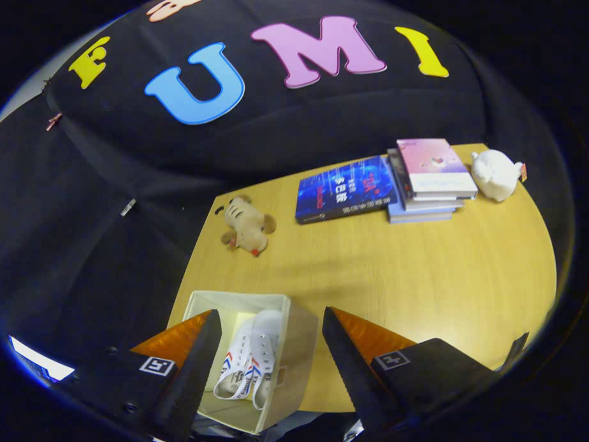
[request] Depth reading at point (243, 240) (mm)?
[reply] 528 millimetres
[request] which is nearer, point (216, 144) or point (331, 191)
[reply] Point (331, 191)
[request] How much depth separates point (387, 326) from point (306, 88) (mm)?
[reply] 221 millimetres
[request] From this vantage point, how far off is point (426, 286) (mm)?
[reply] 326 millimetres
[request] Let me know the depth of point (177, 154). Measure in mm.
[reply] 721 millimetres
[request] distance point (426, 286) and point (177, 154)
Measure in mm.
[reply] 944 millimetres
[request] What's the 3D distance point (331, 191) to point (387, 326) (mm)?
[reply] 389 millimetres
